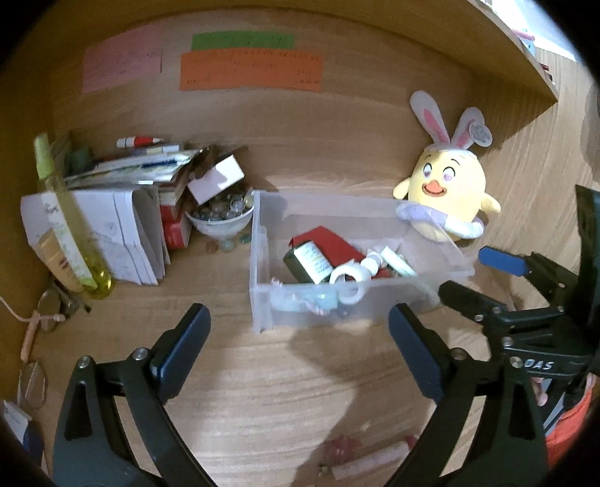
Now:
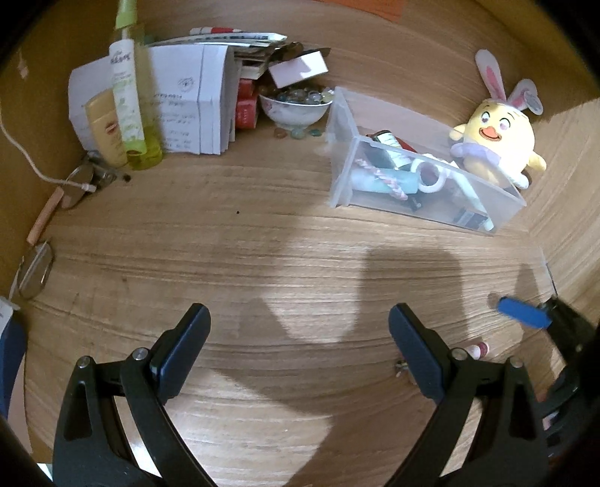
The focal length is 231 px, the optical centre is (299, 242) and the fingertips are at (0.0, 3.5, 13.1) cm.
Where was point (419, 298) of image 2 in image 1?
[343, 408]
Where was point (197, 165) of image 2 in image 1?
[141, 295]
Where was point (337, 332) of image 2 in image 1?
[264, 446]
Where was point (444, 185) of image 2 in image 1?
[364, 296]
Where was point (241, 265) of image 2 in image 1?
[184, 398]
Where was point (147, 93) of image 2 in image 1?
[84, 233]
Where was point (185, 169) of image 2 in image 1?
[132, 300]
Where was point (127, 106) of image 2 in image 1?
[69, 251]
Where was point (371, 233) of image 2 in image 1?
[295, 354]
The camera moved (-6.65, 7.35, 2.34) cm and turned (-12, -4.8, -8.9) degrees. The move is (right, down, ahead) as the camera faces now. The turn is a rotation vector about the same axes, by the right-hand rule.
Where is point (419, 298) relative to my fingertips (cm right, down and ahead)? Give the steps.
Match in image 1: (343, 408)
Lens distortion: too large to triangulate
Depth ≈ 17.1 cm
Right of the camera ≈ 10.0 cm
Down from the camera ≈ 4.7 cm
Offset = (right, down, depth) - fingertips = (10.0, 4.7, 17.1) - (0.0, 3.5, 13.1) = (10.0, 1.2, 4.0) cm
Would closing now pinch that exact spot? no
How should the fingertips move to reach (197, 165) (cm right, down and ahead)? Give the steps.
Match in image 1: (141, 295)
Lens distortion: too large to triangulate
Depth ≈ 23.3 cm
Right of the camera ≈ -11.5 cm
Down from the camera ≈ -8.8 cm
Offset = (right, down, depth) - fingertips = (-11.5, -8.8, 23.3) - (0.0, 3.5, 13.1) = (-11.5, -12.3, 10.2) cm
Would closing now pinch that exact spot? no
